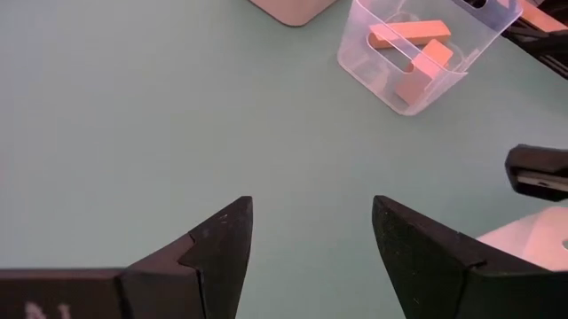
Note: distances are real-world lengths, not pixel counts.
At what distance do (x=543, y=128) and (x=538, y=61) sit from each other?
0.439 ft

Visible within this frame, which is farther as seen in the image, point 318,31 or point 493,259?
point 318,31

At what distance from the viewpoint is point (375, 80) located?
12.68 inches

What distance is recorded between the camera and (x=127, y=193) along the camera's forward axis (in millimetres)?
235

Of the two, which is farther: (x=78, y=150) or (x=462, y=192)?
(x=462, y=192)

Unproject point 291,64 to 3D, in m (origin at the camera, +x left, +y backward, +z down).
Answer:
(-0.006, -0.332, -0.113)

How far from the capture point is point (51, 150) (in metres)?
0.238

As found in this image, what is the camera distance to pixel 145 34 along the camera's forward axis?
311 mm

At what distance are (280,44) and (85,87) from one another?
20.8cm

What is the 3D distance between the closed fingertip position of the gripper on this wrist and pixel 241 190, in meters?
0.153

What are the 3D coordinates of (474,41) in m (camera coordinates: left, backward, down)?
(-0.253, -0.382, -0.163)

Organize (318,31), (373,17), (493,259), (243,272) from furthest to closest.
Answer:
(318,31) > (373,17) > (243,272) > (493,259)

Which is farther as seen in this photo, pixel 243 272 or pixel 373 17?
pixel 373 17

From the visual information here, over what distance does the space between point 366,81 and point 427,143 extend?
0.098 m

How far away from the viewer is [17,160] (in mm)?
229

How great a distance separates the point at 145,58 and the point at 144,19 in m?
0.058

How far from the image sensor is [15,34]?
0.280 meters

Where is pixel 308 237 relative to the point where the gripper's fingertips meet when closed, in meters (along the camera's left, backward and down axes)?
(-0.009, -0.138, 0.045)

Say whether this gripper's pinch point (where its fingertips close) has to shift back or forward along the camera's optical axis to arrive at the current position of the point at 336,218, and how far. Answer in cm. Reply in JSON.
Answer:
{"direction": "forward", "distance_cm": 15.0}

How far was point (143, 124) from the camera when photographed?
26.4cm

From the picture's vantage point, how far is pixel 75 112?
257mm

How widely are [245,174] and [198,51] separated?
15.4cm

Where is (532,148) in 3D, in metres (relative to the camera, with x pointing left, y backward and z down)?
(-0.169, -0.195, -0.009)

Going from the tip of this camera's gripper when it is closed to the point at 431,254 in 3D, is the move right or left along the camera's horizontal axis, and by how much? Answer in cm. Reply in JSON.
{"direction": "right", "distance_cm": 2.5}

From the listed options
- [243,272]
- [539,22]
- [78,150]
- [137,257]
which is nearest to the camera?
[243,272]

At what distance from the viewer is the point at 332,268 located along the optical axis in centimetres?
24.0
